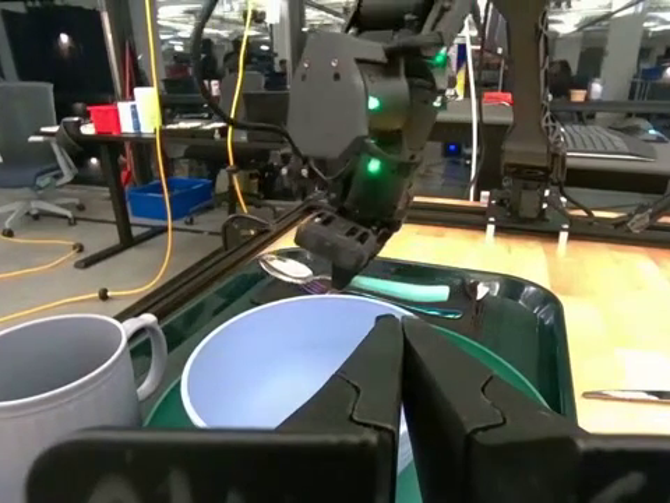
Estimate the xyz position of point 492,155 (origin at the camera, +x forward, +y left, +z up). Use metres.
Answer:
(0.992, -0.349, 0.212)

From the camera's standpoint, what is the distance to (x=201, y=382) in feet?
0.864

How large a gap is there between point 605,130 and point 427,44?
3.647 feet

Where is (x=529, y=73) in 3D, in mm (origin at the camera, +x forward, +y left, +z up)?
(586, -257, 235)

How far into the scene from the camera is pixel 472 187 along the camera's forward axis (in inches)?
38.28

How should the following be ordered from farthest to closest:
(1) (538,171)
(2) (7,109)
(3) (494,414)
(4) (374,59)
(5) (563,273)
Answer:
1. (2) (7,109)
2. (1) (538,171)
3. (5) (563,273)
4. (4) (374,59)
5. (3) (494,414)

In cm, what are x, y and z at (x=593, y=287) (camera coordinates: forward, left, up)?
(53.2, -31.3, -4.3)

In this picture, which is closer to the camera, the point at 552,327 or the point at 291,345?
the point at 291,345

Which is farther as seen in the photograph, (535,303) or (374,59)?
(535,303)

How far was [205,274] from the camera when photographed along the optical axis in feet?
1.786

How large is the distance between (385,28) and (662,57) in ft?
12.545

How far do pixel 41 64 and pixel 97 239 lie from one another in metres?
1.920

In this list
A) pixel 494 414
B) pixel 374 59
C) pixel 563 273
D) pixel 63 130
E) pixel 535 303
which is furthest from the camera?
pixel 63 130

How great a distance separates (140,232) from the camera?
2826 mm

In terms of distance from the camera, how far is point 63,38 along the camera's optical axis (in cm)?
359.4

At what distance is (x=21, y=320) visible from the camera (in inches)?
75.75

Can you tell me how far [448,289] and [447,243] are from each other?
0.169m

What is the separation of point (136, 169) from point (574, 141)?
303.5 centimetres

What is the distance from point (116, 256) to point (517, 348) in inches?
100.60

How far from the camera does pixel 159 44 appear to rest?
3.597 metres

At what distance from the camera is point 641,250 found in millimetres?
626

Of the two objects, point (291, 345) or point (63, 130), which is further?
point (63, 130)

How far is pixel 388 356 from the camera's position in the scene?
0.262 feet
